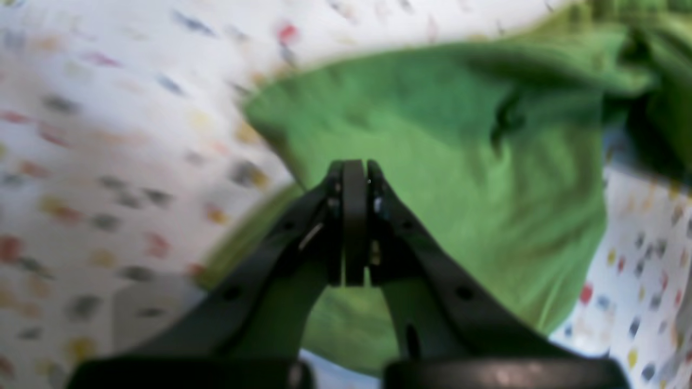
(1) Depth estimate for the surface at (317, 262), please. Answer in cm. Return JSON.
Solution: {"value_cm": 9.3}
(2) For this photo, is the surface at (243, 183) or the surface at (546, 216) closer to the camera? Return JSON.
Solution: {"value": "surface at (243, 183)"}
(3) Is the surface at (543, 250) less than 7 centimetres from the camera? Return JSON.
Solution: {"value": false}
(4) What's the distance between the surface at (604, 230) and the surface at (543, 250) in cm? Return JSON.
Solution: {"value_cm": 4.3}
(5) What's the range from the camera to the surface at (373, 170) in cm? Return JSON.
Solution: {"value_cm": 11.2}
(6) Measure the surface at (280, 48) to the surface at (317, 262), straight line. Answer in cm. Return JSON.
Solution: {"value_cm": 12.1}
